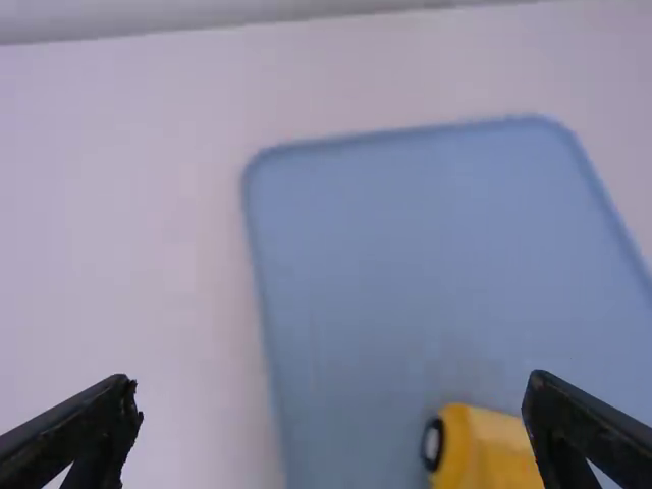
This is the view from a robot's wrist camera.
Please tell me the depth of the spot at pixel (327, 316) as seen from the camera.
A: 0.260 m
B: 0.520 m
A
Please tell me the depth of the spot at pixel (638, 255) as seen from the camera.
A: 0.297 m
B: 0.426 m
A
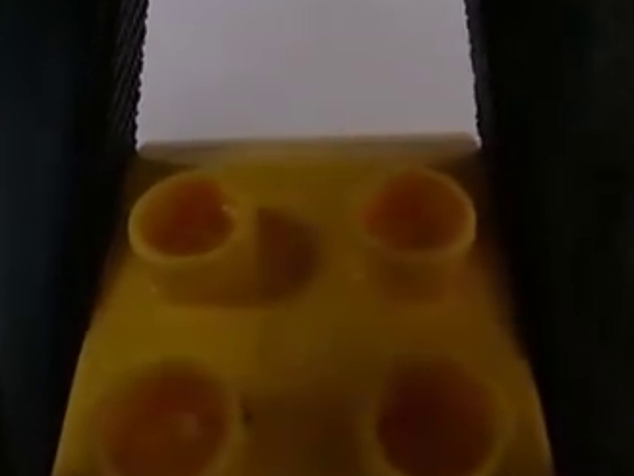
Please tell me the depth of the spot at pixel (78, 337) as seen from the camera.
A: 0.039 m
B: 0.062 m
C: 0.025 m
B
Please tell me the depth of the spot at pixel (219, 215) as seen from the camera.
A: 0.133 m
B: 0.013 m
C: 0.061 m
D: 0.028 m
C
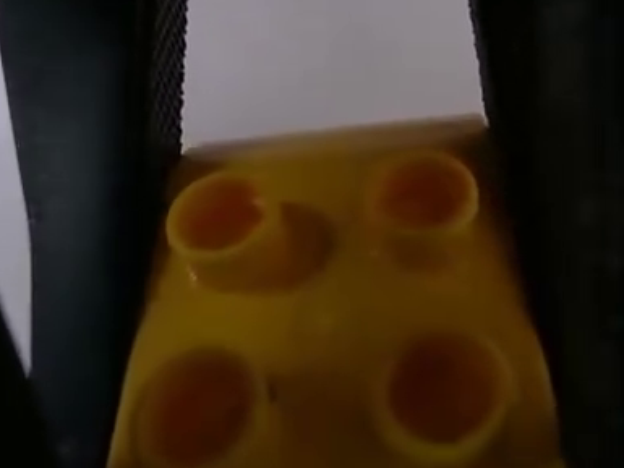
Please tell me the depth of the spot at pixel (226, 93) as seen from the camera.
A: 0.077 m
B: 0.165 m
B
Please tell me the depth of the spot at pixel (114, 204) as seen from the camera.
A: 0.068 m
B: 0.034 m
A
